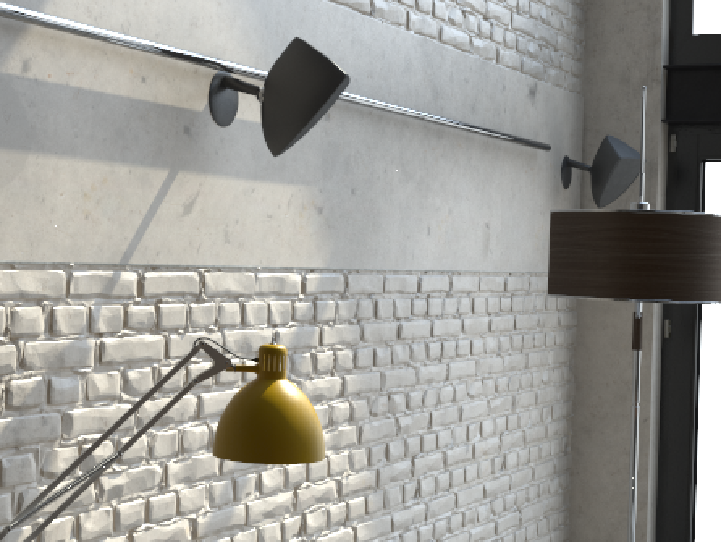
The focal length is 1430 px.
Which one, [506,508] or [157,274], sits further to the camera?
[506,508]

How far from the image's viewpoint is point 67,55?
121 inches

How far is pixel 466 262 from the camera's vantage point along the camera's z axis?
5.17 meters

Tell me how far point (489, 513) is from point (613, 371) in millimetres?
1136

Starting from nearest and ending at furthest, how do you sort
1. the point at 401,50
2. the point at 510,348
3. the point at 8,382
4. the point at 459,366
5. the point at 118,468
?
the point at 8,382 < the point at 118,468 < the point at 401,50 < the point at 459,366 < the point at 510,348

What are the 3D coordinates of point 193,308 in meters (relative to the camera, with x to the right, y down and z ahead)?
(-0.42, 0.09, 3.56)

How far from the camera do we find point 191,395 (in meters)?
3.57

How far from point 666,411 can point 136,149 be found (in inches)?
144

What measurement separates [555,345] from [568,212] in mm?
1800

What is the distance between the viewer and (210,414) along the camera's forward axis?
365 cm

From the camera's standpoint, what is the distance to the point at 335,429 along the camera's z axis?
430 centimetres

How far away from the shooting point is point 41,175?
9.84 ft

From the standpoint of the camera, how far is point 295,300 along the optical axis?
404 cm

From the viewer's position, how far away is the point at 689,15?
246 inches

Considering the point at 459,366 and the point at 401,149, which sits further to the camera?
the point at 459,366

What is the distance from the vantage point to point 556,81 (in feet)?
19.8

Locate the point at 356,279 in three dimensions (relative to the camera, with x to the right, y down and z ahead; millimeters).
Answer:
(-13, 24, 4379)

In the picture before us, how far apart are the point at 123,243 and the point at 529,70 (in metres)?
2.81

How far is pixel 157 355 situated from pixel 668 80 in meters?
3.54

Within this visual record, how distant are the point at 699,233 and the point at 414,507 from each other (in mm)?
1336

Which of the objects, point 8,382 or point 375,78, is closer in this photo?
point 8,382

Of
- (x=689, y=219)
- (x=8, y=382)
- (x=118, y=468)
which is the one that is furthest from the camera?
(x=689, y=219)

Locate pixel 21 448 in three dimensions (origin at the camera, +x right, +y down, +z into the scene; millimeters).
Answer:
(-711, 373, 2990)
